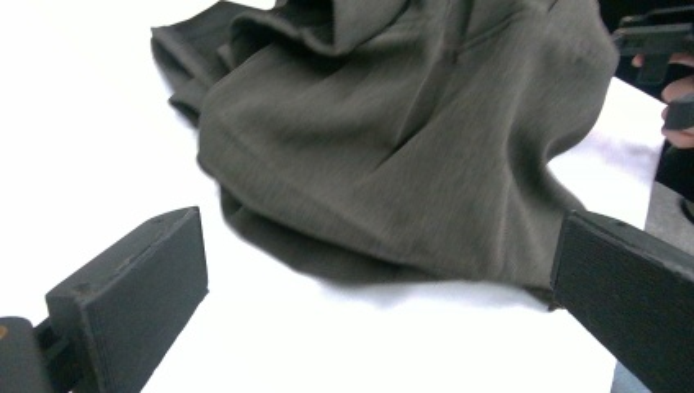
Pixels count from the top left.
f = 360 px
<question>Depth to the garment at (392, 140), please. Give it in centimeters. Answer in JSON.</question>
<answer>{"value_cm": 19.3}</answer>
<question>Point (144, 179) is how far from the camera, in centimeters? Answer in JSON.</question>
<answer>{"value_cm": 23.8}</answer>
<question>For point (117, 228) and point (162, 38), whose distance to the camera is larger? Answer in JSON.</question>
<answer>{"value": "point (162, 38)"}</answer>
<question>Give the range difference of point (560, 179) relative to point (58, 136). Give it in centimeters. Answer in JSON.</question>
<answer>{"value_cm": 9.4}</answer>
<question>Which is further into the scene, point (77, 74) or point (341, 341)? Answer in JSON.</question>
<answer>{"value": "point (77, 74)"}</answer>
